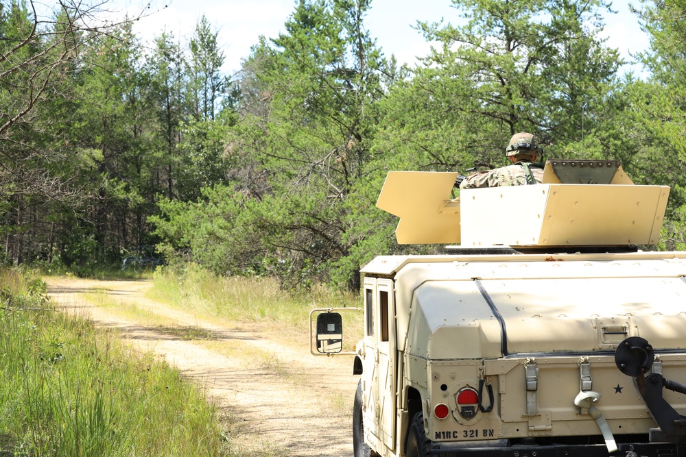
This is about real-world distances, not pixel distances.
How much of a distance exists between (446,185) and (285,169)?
24.6 meters

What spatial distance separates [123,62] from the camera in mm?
27937

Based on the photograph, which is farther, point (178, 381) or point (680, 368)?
point (178, 381)

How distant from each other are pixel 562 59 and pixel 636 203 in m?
18.6

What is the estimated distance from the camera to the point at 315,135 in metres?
37.1

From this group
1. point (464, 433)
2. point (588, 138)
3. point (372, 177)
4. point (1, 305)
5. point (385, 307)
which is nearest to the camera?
point (464, 433)

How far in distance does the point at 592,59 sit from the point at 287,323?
8.72 m

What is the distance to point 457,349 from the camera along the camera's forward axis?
304 inches

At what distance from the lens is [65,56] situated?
19391 mm

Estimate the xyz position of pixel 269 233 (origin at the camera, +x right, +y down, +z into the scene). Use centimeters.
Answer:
(-171, 11, 3647)

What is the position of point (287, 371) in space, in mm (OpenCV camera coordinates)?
(-834, 2140, 23203)

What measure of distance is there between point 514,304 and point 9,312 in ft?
41.3

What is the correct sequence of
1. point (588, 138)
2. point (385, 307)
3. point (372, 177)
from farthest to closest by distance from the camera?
point (372, 177), point (588, 138), point (385, 307)

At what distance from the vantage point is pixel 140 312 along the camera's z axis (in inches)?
1422

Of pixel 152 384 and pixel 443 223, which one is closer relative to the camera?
pixel 443 223

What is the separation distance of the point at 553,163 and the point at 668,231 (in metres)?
17.4

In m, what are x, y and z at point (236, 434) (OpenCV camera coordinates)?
(-1.07, 2.07, 15.56)

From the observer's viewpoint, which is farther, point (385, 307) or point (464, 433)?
point (385, 307)

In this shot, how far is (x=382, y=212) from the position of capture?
31.7m

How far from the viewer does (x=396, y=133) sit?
98.5 ft

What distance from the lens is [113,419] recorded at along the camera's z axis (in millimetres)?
12391

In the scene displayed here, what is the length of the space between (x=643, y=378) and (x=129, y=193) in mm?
69933

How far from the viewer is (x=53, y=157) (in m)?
26.7
